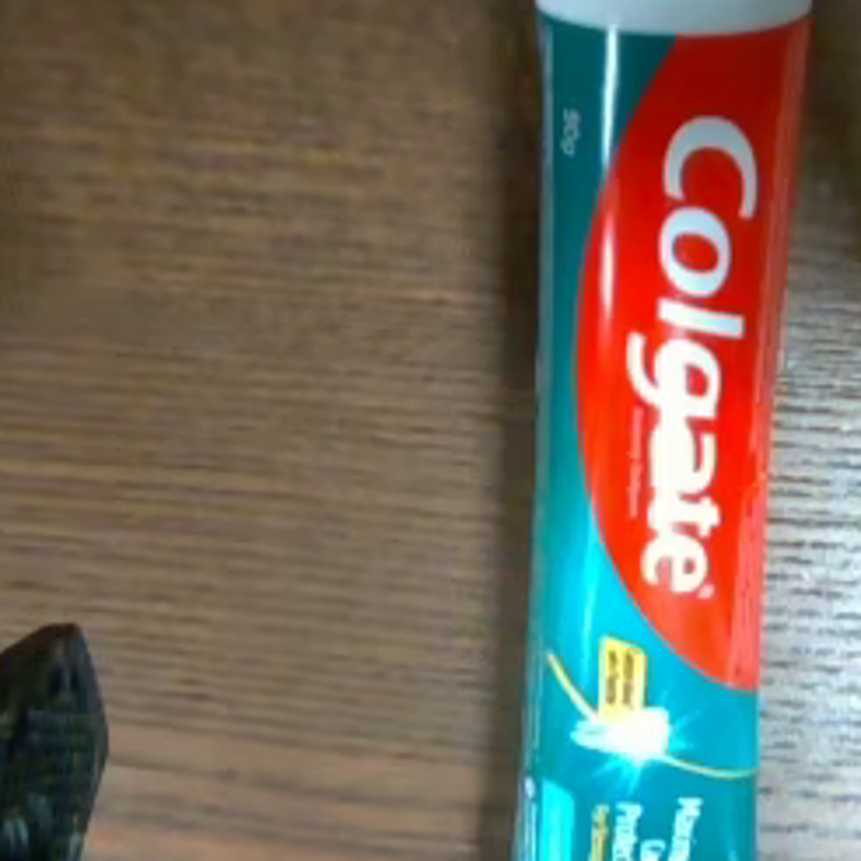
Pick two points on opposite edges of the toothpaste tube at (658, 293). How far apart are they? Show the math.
Real span ≈ 2.0 cm
Opposite edges: (542, 291), (777, 297)
Span in the image = √((777 - 542)² + (297 - 291)²) = 235 px
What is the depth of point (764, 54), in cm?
8.5
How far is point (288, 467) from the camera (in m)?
0.126
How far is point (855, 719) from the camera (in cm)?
13.9
